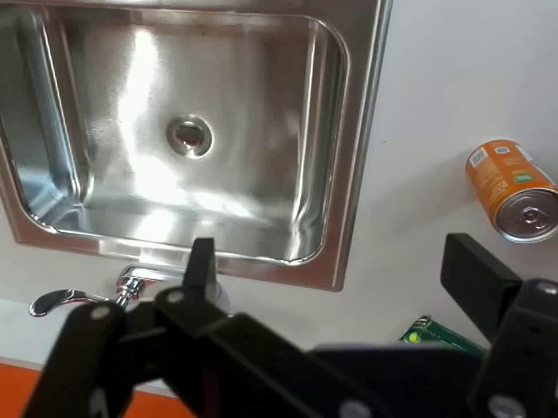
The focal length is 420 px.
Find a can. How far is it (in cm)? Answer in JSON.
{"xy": [520, 195], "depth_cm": 34.4}
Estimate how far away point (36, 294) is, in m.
0.685
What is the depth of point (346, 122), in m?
0.447
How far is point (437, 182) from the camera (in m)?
0.458
